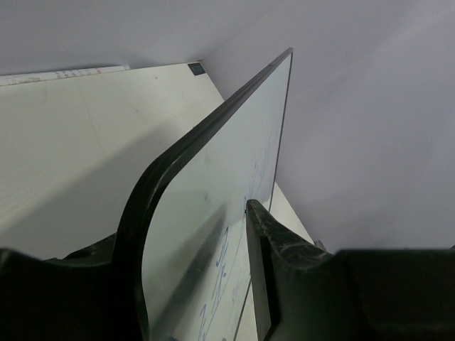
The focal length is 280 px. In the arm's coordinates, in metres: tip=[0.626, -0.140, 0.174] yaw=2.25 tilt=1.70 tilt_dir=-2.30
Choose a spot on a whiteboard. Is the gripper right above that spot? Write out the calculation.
Whiteboard: at (195, 258)
Spot straight below the gripper: (212, 204)
Error right in the picture ≈ -0.013 m
Error up in the picture ≈ -0.042 m
Picture right, in the arm's axes = (cos(yaw), sin(yaw)) = (cos(2.25), sin(2.25)) = (-0.628, 0.778)
Picture up, in the arm's axes = (-sin(yaw), cos(yaw)) = (-0.778, -0.628)
Move = error right * picture right + error up * picture up = -0.013 * (-0.628, 0.778) + (-0.042) * (-0.778, -0.628) = (0.041, 0.016) m
New position = tip + move = (0.626, -0.140) + (0.041, 0.016) = (0.667, -0.124) m
Length of the move = sqrt(0.041^2 + 0.016^2) = 0.044 m
Lined up (within 0.02 m)? 0.044 >= 0.02, so no
